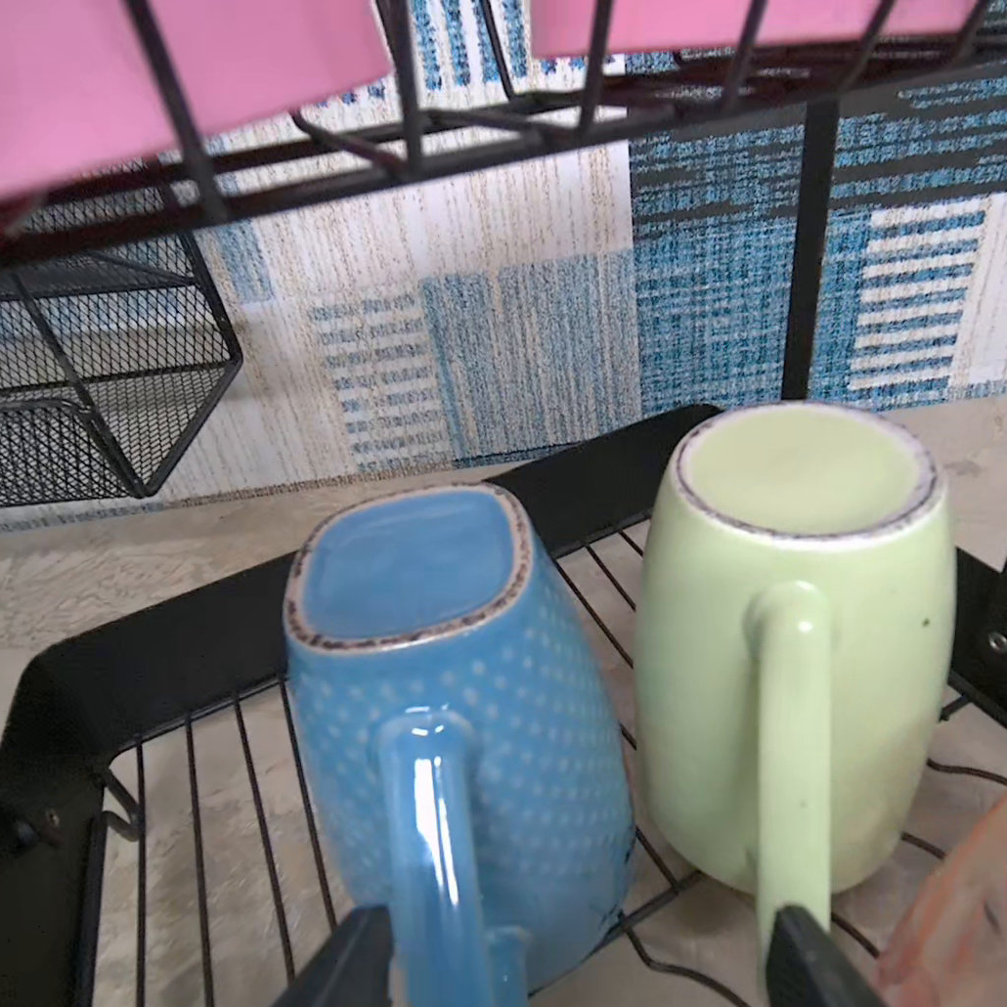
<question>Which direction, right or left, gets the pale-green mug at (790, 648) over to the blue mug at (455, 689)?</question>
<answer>left</answer>
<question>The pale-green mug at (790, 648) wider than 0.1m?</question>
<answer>no</answer>
